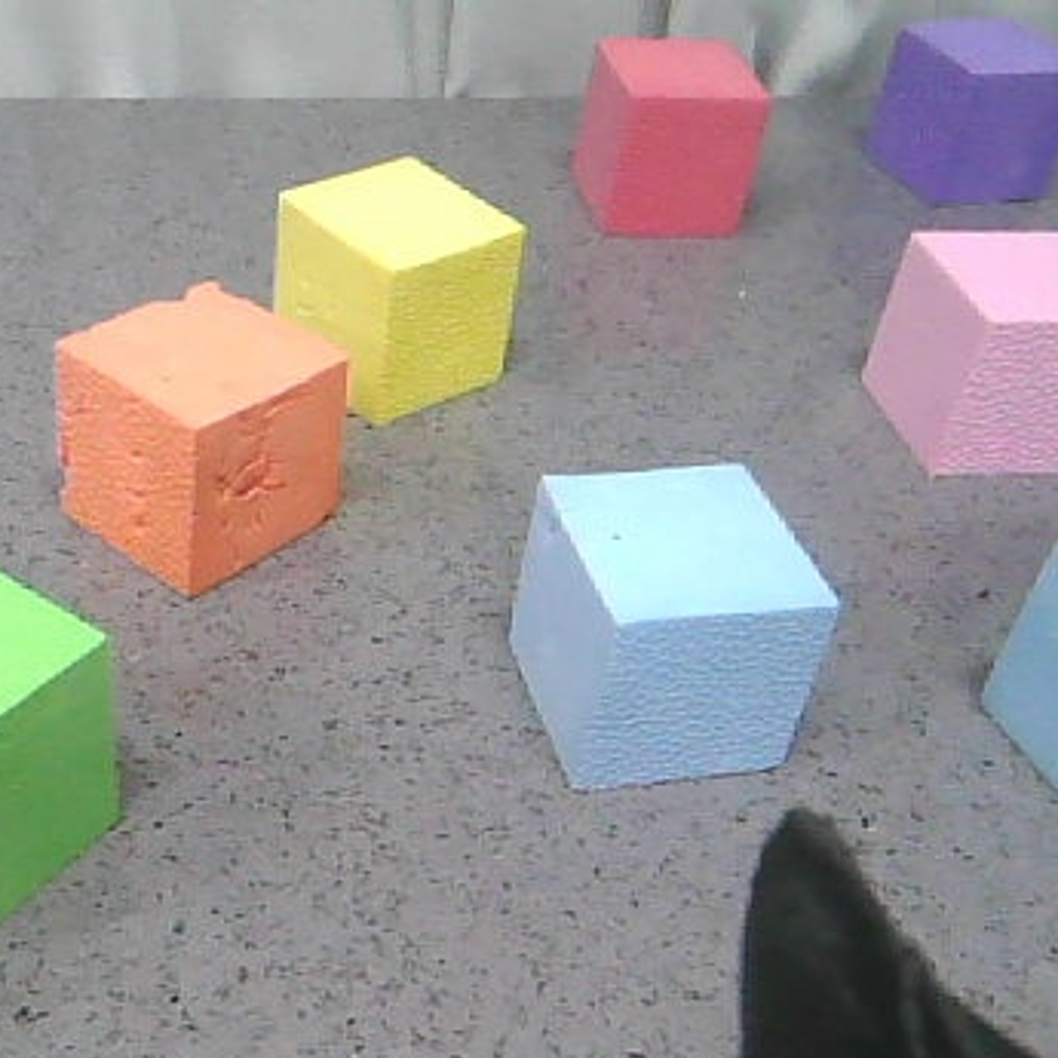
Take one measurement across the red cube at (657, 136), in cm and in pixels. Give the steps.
Real span: about 7.4 cm
Endpoints: (581, 133), (759, 142)
Apparent span = sqrt((759 - 581)^2 + (142 - 133)^2) = 178 px
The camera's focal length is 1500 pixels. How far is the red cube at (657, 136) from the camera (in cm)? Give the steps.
Depth = focal length * real span / apparent span = 1500 * 7.4 / 178 = 62.4 cm
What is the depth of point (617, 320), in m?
0.587
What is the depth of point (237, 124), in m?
0.699
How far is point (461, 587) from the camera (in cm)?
45.9
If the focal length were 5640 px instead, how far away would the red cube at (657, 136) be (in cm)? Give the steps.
Depth = focal length * real span / apparent span = 5640 * 7.4 / 178 = 234.5 cm
